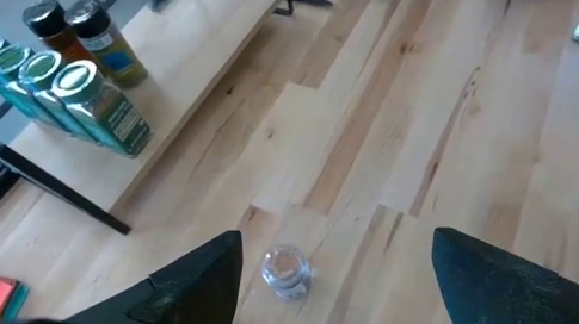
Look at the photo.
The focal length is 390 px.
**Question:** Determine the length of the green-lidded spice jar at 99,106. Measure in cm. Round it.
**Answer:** 11 cm

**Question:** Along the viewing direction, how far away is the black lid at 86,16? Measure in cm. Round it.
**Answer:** 41 cm

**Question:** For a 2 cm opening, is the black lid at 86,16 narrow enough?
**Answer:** no

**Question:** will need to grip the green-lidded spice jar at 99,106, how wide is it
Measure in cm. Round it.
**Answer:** 5 cm

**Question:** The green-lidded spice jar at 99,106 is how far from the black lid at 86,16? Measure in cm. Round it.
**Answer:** 11 cm

